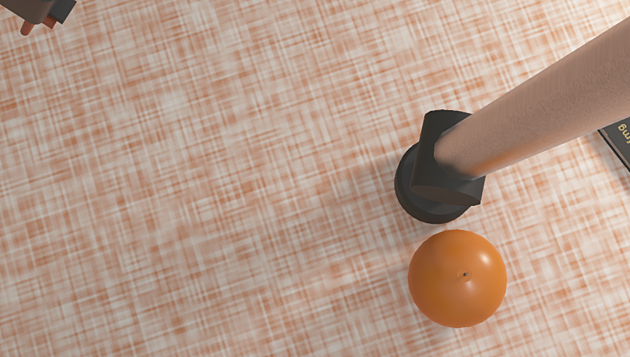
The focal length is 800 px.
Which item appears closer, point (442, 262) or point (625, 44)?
point (625, 44)

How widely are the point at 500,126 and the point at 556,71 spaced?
0.076m

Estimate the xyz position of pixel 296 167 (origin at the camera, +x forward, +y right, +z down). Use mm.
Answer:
(744, -18, -10)

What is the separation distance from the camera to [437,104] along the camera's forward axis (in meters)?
0.755

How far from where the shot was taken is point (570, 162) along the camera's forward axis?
0.742 m

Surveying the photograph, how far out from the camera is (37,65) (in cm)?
76.7

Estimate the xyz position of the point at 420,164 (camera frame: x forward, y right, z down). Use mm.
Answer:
(620, 81, -11)

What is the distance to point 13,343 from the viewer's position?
0.716 m

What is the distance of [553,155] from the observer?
2.440 feet

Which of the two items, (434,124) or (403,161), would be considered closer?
(434,124)

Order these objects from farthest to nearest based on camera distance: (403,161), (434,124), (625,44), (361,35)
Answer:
(361,35) > (403,161) > (434,124) > (625,44)

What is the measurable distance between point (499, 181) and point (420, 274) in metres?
0.138

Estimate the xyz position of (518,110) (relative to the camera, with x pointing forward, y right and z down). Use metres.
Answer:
(0.464, 0.118, -0.039)

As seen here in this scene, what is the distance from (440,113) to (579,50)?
0.715 ft

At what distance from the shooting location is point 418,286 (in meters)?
0.663

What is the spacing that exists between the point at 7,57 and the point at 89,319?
264mm

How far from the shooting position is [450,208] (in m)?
0.700

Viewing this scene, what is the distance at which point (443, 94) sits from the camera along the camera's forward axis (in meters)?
0.757

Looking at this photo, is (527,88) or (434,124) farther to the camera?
(434,124)

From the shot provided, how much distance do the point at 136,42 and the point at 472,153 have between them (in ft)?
1.235

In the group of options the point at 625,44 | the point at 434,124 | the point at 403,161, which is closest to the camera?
the point at 625,44

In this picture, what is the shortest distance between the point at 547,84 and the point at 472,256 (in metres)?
0.249

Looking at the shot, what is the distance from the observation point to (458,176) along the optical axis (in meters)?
0.597
